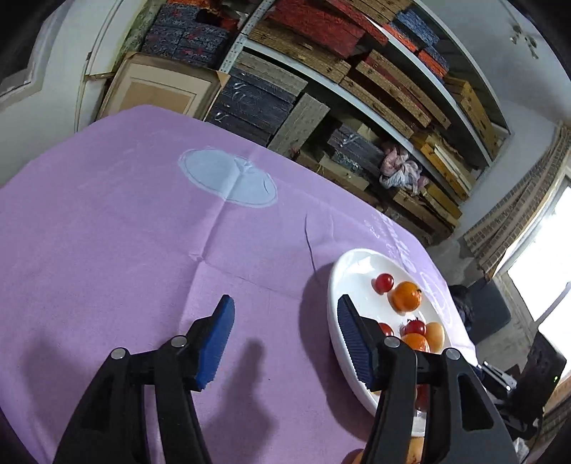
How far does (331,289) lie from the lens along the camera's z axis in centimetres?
19.6

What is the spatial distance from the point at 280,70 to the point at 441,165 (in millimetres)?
1140

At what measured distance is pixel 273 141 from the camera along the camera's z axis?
3.807 ft

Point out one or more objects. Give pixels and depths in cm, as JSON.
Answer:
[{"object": "plate", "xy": [348, 264], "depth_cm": 25.6}]

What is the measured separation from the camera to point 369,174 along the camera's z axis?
124.9 centimetres

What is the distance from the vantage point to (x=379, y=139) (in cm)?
120.4

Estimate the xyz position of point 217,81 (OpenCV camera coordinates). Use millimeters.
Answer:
(-335, -786, 815)

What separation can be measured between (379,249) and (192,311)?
0.384 m

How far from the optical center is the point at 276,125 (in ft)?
3.569

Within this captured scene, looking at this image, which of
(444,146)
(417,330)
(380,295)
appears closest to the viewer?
(417,330)

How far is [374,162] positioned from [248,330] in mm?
1315

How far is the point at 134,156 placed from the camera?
23.2cm

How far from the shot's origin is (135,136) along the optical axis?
0.858ft

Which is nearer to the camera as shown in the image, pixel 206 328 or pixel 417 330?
pixel 206 328

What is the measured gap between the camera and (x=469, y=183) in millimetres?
1188

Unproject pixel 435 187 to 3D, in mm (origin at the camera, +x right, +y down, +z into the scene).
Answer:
(1017, -377, 1222)

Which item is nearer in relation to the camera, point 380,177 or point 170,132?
point 170,132

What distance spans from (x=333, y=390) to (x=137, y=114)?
54.8 centimetres
